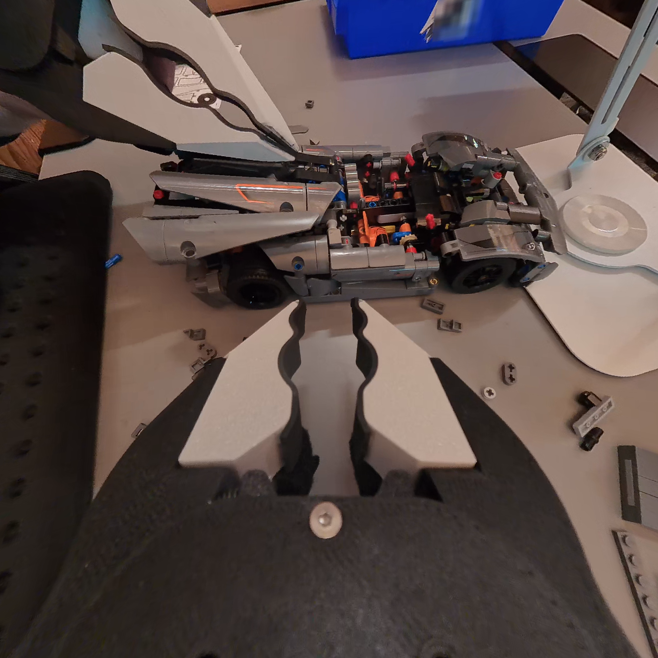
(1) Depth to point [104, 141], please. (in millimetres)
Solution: About 323 millimetres
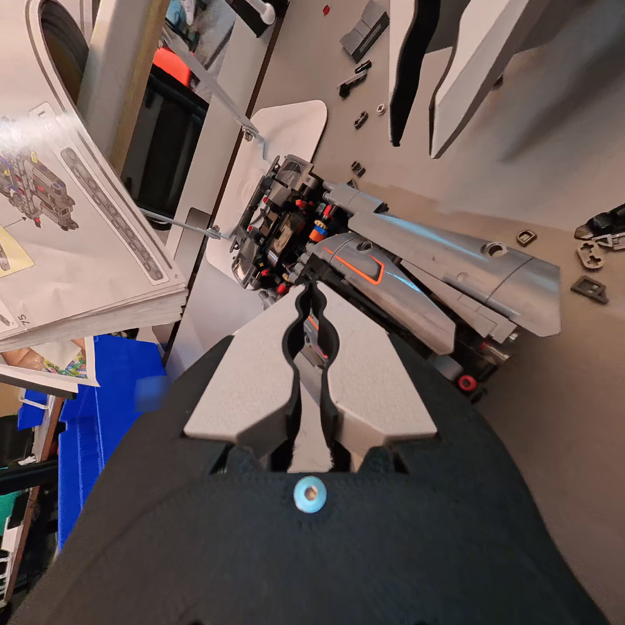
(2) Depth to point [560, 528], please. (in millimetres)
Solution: About 131 millimetres
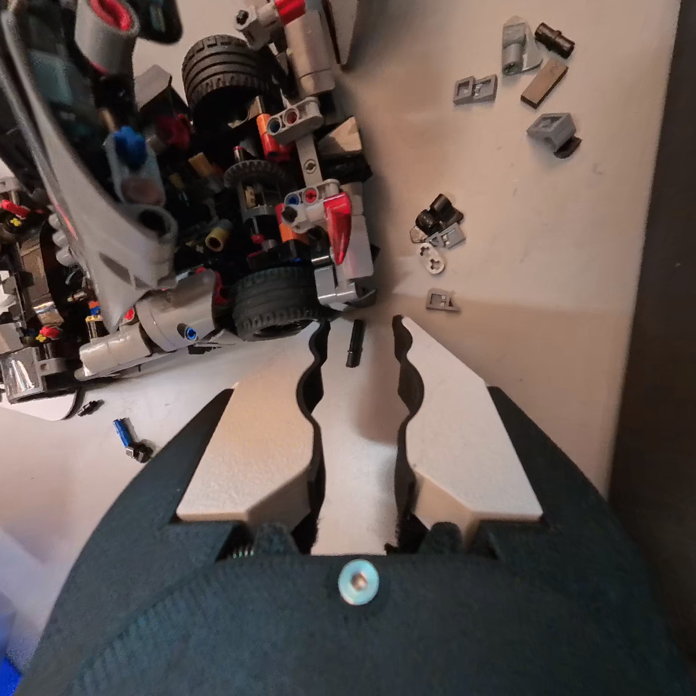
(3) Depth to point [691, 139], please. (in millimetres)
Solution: About 104 millimetres
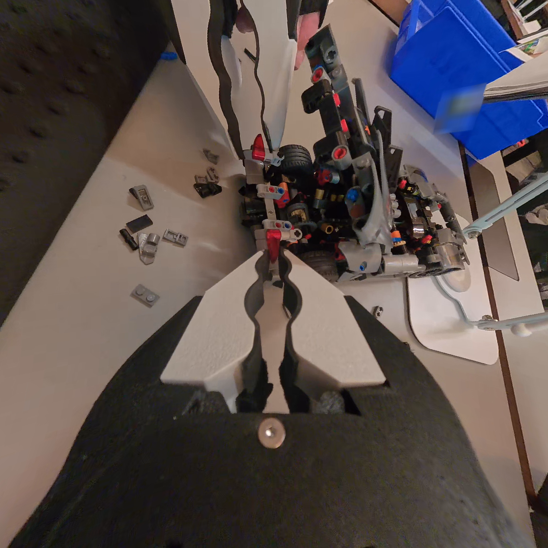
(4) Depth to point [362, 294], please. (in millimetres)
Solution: About 245 millimetres
